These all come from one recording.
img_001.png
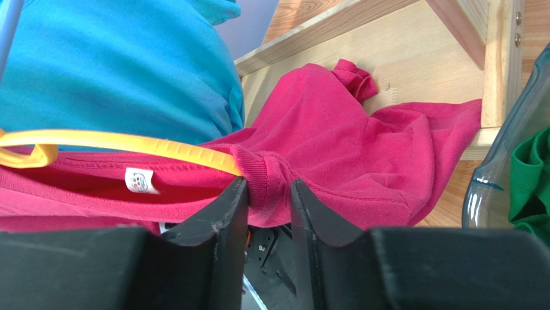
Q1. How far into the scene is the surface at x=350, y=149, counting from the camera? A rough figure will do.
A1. 12 in

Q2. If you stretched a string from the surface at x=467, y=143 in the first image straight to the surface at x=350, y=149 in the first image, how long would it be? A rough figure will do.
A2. 4 in

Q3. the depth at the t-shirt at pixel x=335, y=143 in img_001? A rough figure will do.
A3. 13 in

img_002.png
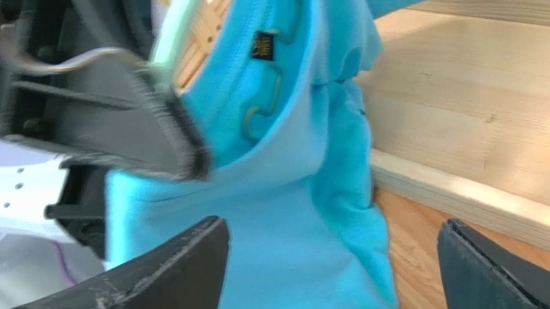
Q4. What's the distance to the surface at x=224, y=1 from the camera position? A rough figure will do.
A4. 27 in

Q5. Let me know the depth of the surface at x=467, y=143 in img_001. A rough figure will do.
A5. 9 in

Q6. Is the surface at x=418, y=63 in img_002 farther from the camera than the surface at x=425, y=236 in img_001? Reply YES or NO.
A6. YES

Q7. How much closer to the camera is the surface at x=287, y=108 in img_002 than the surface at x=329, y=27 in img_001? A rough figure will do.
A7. 8 in

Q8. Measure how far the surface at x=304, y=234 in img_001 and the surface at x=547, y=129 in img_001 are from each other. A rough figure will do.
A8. 8 in

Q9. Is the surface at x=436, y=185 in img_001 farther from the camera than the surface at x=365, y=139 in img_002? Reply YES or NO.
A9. NO

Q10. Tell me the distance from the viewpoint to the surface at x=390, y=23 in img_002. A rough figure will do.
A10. 22 in

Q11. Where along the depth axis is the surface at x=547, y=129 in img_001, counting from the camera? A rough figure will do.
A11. 7 in

